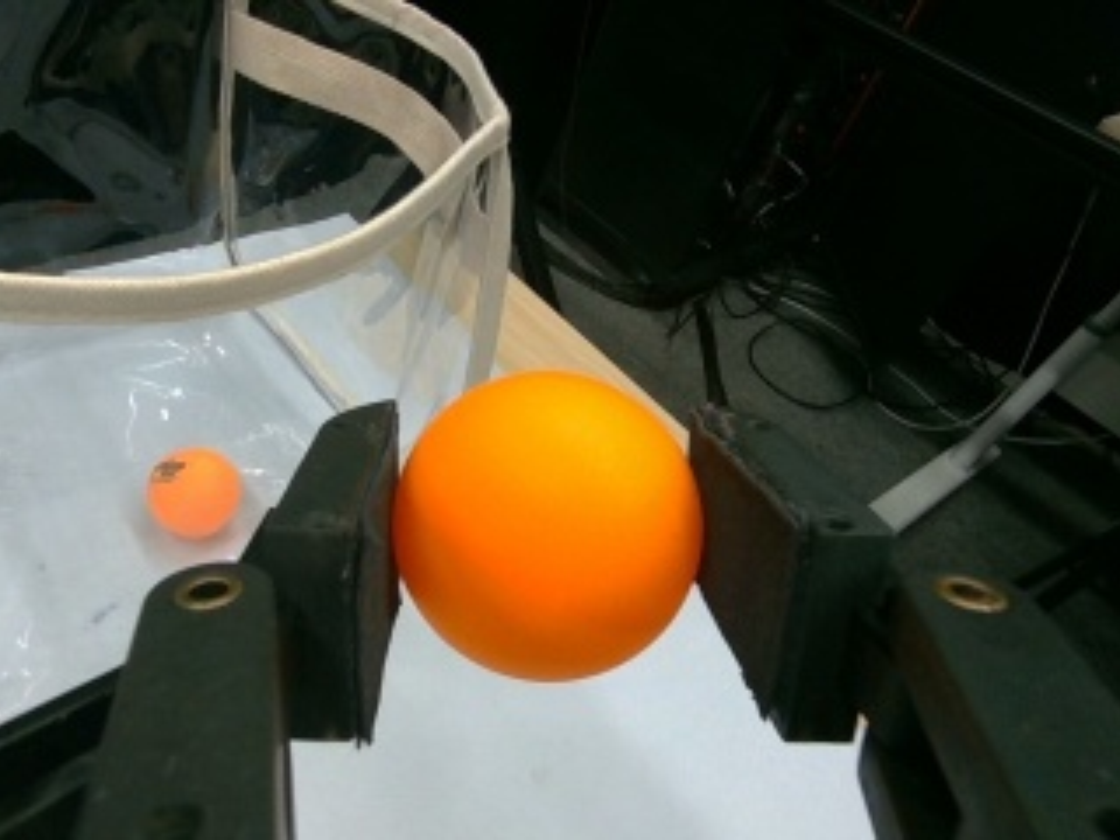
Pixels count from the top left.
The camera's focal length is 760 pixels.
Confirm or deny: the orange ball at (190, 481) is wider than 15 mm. yes
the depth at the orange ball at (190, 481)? 328 mm
